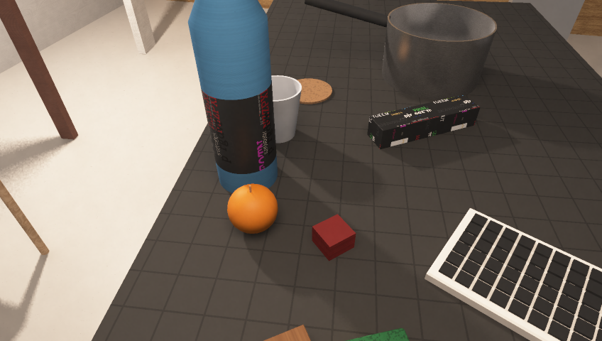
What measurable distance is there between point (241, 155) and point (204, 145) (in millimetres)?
161

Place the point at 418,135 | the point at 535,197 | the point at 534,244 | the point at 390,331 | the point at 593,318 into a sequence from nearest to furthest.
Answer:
the point at 390,331 → the point at 593,318 → the point at 534,244 → the point at 535,197 → the point at 418,135

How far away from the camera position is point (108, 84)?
8.093ft

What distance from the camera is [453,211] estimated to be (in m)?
0.529

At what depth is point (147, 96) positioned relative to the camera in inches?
92.49

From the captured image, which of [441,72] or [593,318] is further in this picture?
[441,72]

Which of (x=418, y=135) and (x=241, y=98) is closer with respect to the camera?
(x=241, y=98)

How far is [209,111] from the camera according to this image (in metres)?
0.482

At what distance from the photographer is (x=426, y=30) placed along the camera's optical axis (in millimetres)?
854

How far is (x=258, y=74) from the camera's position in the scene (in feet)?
1.474

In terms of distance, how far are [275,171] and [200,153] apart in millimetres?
142

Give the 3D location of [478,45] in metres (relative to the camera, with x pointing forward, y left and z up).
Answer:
(0.686, -0.312, 0.218)

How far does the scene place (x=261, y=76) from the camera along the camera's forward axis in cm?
45.4

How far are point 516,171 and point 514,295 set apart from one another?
0.236 metres

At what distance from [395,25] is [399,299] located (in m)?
0.597

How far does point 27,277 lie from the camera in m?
1.399

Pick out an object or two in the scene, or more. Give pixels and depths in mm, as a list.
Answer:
- coaster (314, 91): 767 mm
- block (333, 236): 463 mm
- pot (427, 57): 698 mm
- box (422, 121): 626 mm

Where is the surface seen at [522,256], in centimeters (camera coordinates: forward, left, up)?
(45.2, -25.5, -9.9)
